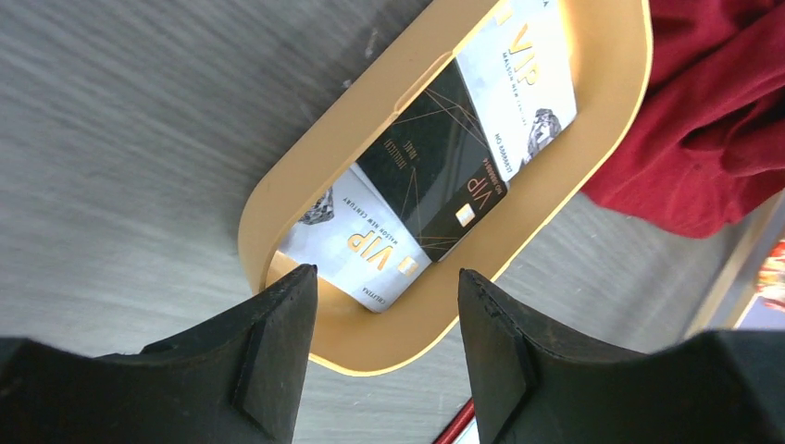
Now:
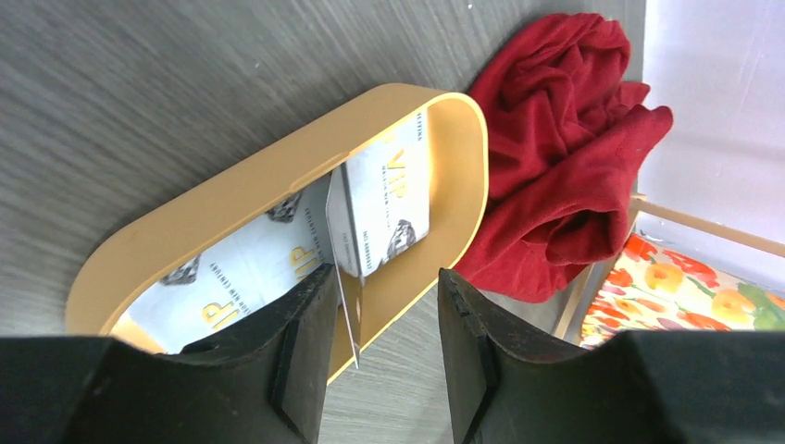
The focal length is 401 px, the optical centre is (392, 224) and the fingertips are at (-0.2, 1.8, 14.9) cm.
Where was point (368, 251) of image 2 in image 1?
[505, 153]
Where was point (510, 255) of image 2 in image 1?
[666, 168]
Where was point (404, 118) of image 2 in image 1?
out of view
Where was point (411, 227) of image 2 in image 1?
[553, 114]
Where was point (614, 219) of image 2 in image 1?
out of view
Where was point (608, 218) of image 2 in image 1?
out of view
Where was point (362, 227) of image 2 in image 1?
[492, 130]
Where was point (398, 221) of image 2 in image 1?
[535, 112]
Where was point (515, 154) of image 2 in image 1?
[686, 12]
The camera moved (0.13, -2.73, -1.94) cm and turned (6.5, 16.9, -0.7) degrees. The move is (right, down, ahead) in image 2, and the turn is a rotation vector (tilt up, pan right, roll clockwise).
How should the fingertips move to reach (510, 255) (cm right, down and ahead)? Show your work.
In image 1: (666, 168)
Lens distortion: small
With the camera's turn undone = (666, 168) rotated by (-6.5, -16.9, 0.7) degrees = (517, 221)
Disparity in y = 221 − 255 = -34 px
Pixels from centre = 221 − 224 = -3 px
Depth = (focal length × move down − pixels from centre × move ahead) ÷ disparity = (401 × (-2.73) − (-3) × (-1.94)) ÷ (-34) = (-1094.73 − 5.82) ÷ (-34) = -1100.55 ÷ (-34) = 32.4 cm
Right of the camera = (x − centre x) × depth ÷ focal length = (510 − 392) × 32.4 ÷ 401 = 9.5 cm
Down from the camera = (y − centre y) × depth ÷ focal length = (255 − 224) × 32.4 ÷ 401 = 2.5 cm
Offset = (right, down, depth) − fingertips = (9.5, 2.5, 32.4) − (-0.2, 1.8, 14.9) = (9.7, 0.7, 17.5) cm
Would the fingertips close on that exact spot? no
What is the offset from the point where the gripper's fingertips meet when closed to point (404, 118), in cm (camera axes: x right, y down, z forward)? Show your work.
In image 1: out of view, so can't triangulate
Estimated depth ≈ 15.2 cm
Right of the camera = (x − centre x) × depth ÷ focal length = (404 − 392) × 15.2 ÷ 401 = 0.5 cm
Down from the camera = (y − centre y) × depth ÷ focal length = (118 − 224) × 15.2 ÷ 401 = -4.0 cm
Offset = (right, down, depth) − fingertips = (0.5, -4.0, 15.2) − (-0.2, 1.8, 14.9) = (0.7, -5.8, 0.3) cm
Would the fingertips close on that exact spot? no
